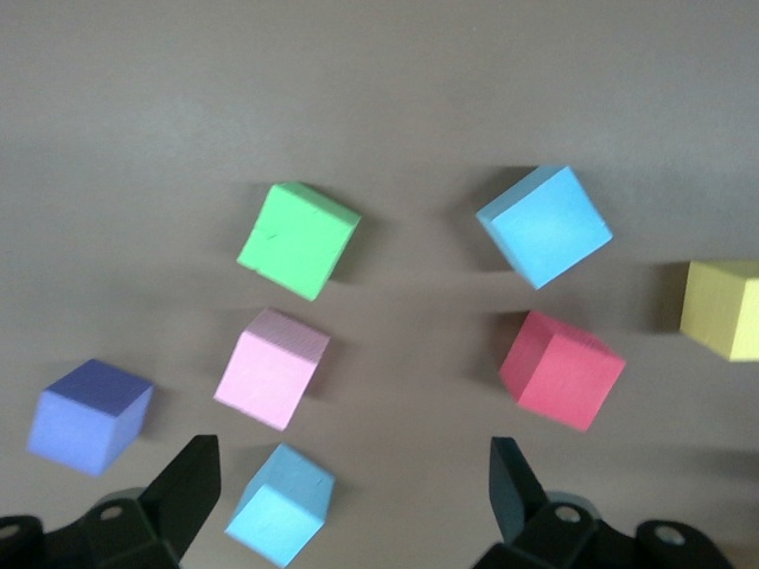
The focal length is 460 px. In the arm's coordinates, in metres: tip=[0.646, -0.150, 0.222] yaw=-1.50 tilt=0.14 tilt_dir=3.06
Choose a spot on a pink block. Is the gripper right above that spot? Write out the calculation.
Pink block: pixel (560, 372)
Spot straight below the gripper: (376, 301)
Gap right in the picture ≈ 0.135 m
Gap up in the picture ≈ -0.041 m
Picture right, in the arm's axes = (cos(yaw), sin(yaw)) = (cos(-1.50), sin(-1.50)) = (0.071, -0.997)
Picture up, in the arm's axes = (-sin(yaw), cos(yaw)) = (0.997, 0.071)
Move = gap right * picture right + gap up * picture up = 0.135 * (0.071, -0.997) + (-0.041) * (0.997, 0.071) = (-0.031, -0.138) m
Goal = tip + move = (0.646, -0.150) + (-0.031, -0.138) = (0.615, -0.288) m
Distance to move = sqrt((-0.031)^2 + (-0.138)^2) = 0.141 m
Lined up (within 0.02 m)? 0.141 >= 0.02, so no
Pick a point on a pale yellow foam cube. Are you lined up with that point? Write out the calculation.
Pale yellow foam cube: pixel (720, 308)
Spot straight below the gripper: (376, 301)
Gap right in the picture ≈ 0.257 m
Gap up in the picture ≈ 0.002 m
Picture right, in the arm's axes = (cos(yaw), sin(yaw)) = (cos(-1.50), sin(-1.50)) = (0.071, -0.997)
Picture up, in the arm's axes = (-sin(yaw), cos(yaw)) = (0.997, 0.071)
Move = gap right * picture right + gap up * picture up = 0.257 * (0.071, -0.997) + 0.002 * (0.997, 0.071) = (0.020, -0.256) m
Goal = tip + move = (0.646, -0.150) + (0.020, -0.256) = (0.666, -0.406) m
Distance to move = sqrt(0.020^2 + (-0.256)^2) = 0.257 m
Lined up (within 0.02 m)? 0.257 >= 0.02, so no
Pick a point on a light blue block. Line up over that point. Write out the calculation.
Light blue block: pixel (282, 506)
Spot straight below the gripper: (376, 301)
Gap right in the picture ≈ -0.078 m
Gap up in the picture ≈ -0.158 m
Picture right, in the arm's axes = (cos(yaw), sin(yaw)) = (cos(-1.50), sin(-1.50)) = (0.071, -0.997)
Picture up, in the arm's axes = (-sin(yaw), cos(yaw)) = (0.997, 0.071)
Move = gap right * picture right + gap up * picture up = -0.078 * (0.071, -0.997) + (-0.158) * (0.997, 0.071) = (-0.163, 0.067) m
Goal = tip + move = (0.646, -0.150) + (-0.163, 0.067) = (0.483, -0.083) m
Distance to move = sqrt((-0.163)^2 + 0.067^2) = 0.176 m
Lined up to begin with (within 0.02 m)? 0.176 >= 0.02, so no
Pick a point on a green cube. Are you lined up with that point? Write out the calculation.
Green cube: pixel (301, 231)
Spot straight below the gripper: (376, 301)
Gap right in the picture ≈ -0.046 m
Gap up in the picture ≈ 0.066 m
Picture right, in the arm's axes = (cos(yaw), sin(yaw)) = (cos(-1.50), sin(-1.50)) = (0.071, -0.997)
Picture up, in the arm's axes = (-sin(yaw), cos(yaw)) = (0.997, 0.071)
Move = gap right * picture right + gap up * picture up = -0.046 * (0.071, -0.997) + 0.066 * (0.997, 0.071) = (0.063, 0.051) m
Goal = tip + move = (0.646, -0.150) + (0.063, 0.051) = (0.709, -0.099) m
Distance to move = sqrt(0.063^2 + 0.051^2) = 0.081 m
Lined up (within 0.02 m)? 0.081 >= 0.02, so no
